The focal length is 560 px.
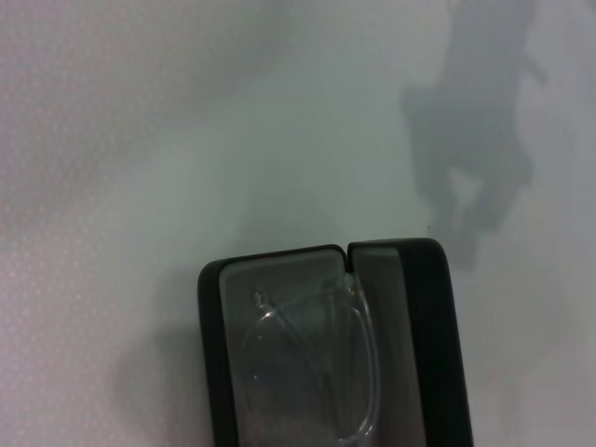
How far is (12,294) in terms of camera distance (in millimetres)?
192

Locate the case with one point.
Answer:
(424, 344)

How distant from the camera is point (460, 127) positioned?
304 millimetres

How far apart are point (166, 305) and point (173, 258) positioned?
0.72 inches

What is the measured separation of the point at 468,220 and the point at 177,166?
159 millimetres

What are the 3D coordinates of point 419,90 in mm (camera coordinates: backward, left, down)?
(-291, -59, -69)

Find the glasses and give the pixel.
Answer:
(312, 367)

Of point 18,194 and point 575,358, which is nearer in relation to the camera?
point 18,194

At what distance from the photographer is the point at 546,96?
13.48 inches

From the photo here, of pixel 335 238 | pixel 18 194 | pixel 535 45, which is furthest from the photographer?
pixel 535 45

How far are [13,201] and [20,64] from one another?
0.05 meters

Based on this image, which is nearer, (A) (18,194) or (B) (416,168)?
(A) (18,194)

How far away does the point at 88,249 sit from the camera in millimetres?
205

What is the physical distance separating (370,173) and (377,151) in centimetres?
1.2

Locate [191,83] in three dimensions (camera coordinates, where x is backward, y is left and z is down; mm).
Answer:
(-230, 46, -58)

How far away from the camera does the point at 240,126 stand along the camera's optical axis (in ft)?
0.78

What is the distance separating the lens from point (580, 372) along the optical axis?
0.34m

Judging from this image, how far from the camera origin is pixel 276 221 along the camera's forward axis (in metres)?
0.24

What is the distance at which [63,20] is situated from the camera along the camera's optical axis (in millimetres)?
207
